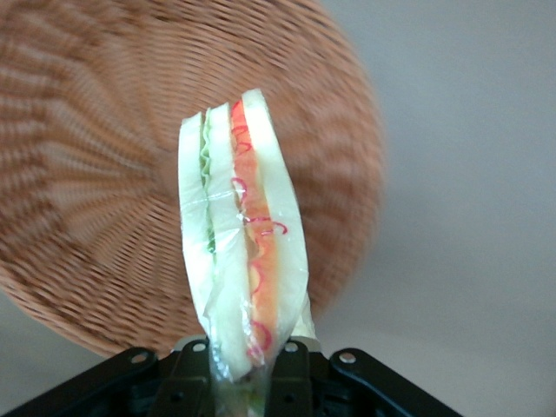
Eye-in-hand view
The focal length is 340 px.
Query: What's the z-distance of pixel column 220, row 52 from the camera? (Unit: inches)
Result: Estimated at 9.7 in.
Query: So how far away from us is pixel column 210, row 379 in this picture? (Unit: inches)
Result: That's 4.1 in.
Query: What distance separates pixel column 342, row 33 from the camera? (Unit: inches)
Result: 8.0 in, roughly.
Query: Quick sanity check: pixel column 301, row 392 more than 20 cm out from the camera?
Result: No
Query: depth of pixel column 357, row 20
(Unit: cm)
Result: I'd estimate 24.4 cm.
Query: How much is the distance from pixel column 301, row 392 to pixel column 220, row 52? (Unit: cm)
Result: The distance is about 23.4 cm.
